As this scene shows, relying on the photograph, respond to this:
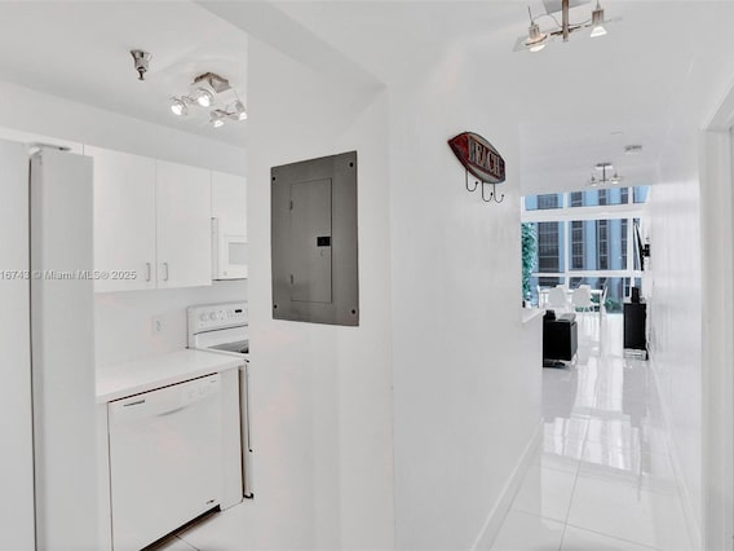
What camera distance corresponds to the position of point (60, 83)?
7.82 ft

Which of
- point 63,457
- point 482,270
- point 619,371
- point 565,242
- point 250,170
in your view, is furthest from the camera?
point 565,242

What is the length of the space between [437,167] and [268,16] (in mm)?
876

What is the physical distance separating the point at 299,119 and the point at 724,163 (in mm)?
1794

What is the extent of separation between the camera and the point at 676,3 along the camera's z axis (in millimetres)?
1695

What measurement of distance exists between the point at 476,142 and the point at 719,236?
3.68 feet

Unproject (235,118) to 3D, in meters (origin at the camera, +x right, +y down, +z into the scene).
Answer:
(-0.78, -0.93, 2.62)

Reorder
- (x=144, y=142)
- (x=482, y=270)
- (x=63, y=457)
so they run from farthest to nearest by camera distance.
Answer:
(x=144, y=142) → (x=482, y=270) → (x=63, y=457)

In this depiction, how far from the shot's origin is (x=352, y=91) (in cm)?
142

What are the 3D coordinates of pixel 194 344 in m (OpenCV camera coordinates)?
(-1.22, 0.49, 3.13)

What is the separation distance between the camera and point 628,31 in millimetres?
1943

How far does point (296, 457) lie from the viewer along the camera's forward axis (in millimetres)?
1633

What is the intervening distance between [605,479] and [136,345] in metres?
3.17

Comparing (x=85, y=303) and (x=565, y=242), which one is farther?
(x=565, y=242)

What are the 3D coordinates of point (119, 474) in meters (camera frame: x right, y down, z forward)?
(-1.21, 0.97, 2.19)

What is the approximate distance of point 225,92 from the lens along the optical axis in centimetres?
256

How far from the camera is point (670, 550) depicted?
211cm

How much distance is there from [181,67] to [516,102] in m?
1.98

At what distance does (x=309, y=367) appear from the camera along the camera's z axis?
160 centimetres

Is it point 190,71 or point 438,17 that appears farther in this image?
point 190,71

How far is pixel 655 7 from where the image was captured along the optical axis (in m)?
1.72

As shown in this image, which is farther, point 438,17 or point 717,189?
point 717,189

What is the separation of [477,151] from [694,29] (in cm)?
106
